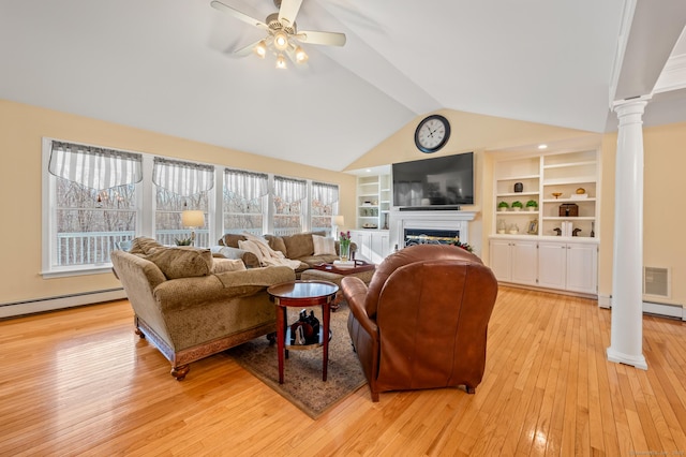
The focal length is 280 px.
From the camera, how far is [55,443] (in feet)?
4.94

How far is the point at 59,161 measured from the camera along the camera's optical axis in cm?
363

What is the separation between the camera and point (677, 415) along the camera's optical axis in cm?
177

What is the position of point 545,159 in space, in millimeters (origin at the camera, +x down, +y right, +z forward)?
(-1258, 3677, 5102)

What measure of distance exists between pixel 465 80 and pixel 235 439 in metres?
4.48

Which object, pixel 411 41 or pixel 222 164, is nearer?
pixel 411 41

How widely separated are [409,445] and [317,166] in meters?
6.05

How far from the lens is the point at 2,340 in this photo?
2.72 meters

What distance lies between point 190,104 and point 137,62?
0.81 metres

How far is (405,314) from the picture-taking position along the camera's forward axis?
1769 millimetres

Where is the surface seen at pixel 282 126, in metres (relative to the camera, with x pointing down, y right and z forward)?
(-1.85, -1.09, 5.07)

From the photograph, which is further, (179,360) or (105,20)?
(105,20)

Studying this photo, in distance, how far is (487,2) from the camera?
2.15m

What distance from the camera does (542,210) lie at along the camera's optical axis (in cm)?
507

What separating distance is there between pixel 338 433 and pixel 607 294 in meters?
4.34

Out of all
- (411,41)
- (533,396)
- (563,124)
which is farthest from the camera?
(563,124)

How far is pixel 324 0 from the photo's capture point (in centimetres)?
277

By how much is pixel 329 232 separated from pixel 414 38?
4.95 meters

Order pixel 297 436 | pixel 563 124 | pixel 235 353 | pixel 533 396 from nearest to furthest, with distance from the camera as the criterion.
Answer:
pixel 297 436, pixel 533 396, pixel 235 353, pixel 563 124

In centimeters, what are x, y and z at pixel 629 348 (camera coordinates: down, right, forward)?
(103, 246, 241)

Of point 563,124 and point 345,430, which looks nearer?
point 345,430

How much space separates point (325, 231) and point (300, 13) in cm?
441

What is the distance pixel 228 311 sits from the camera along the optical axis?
91.6 inches
